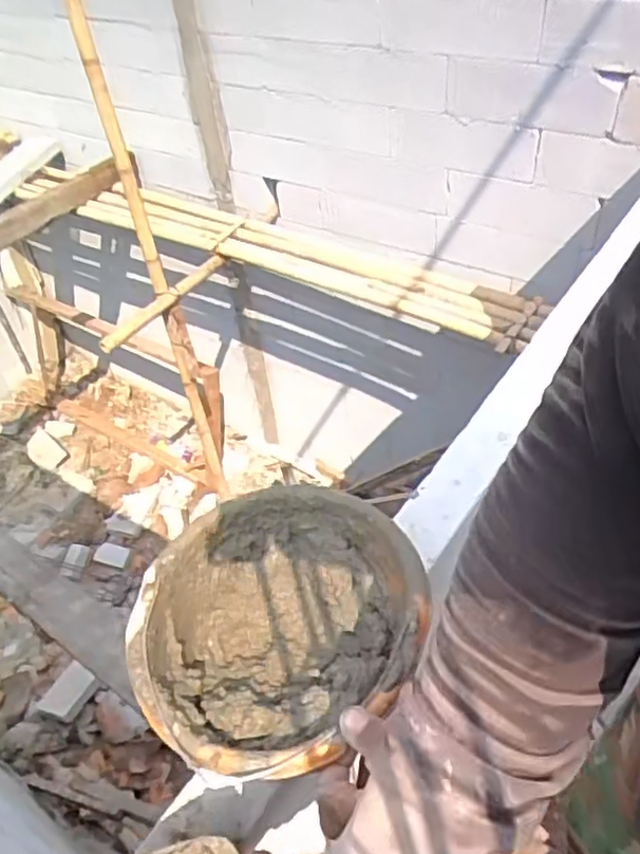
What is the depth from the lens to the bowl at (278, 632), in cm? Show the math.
Edge pixels: (124, 632), (427, 632)
Actual size parallel to the image plane ≈ 26.8 cm
Apparent size = 427 - 124 = 303 px
Focal length ≈ 670 px
Depth = focal length × actual size / apparent size = 670 × 26.8 / 303 = 59.3 cm
